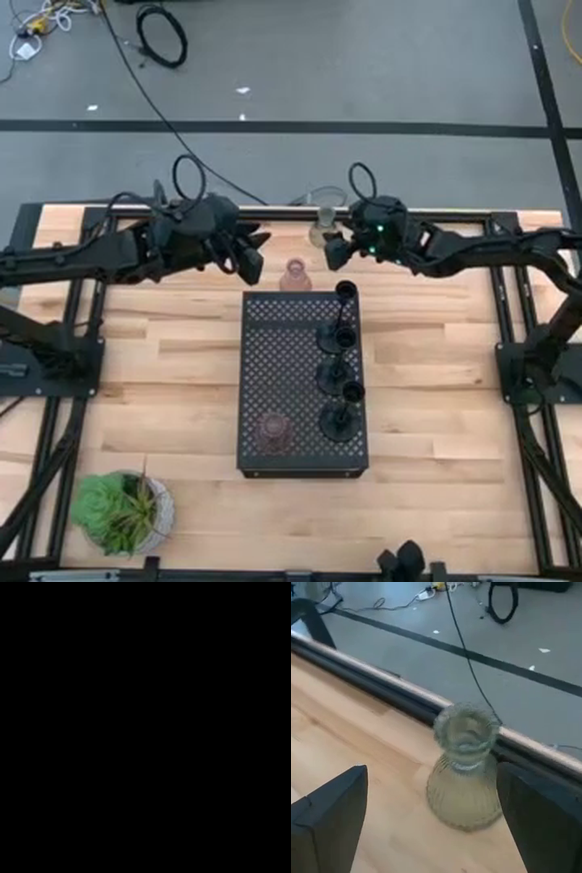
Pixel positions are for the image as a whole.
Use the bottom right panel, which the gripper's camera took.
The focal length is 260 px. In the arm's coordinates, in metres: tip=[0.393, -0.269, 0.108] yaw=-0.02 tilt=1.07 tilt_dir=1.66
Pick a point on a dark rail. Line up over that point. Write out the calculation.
Dark rail: at (397, 696)
Where the gripper would land: (453, 851)
Offset right in the image ≈ -0.045 m
Offset up in the image ≈ 0.157 m
Image right, in the arm's axes = (cos(yaw), sin(yaw)) = (cos(-0.02), sin(-0.02)) = (1.000, -0.020)
Image up, in the arm's axes = (-sin(yaw), cos(yaw)) = (0.020, 1.000)
Move = offset right × image right + offset up × image up = -0.045 × (1.000, -0.020) + 0.157 × (0.020, 1.000) = (-0.042, 0.158) m
New position = tip + move = (0.393, -0.269) + (-0.042, 0.158) = (0.351, -0.111) m
Distance to move = √((-0.042)² + 0.158²) = 0.163 m
Lined up before the move (within 0.02 m)? 0.163 ≥ 0.02, so no
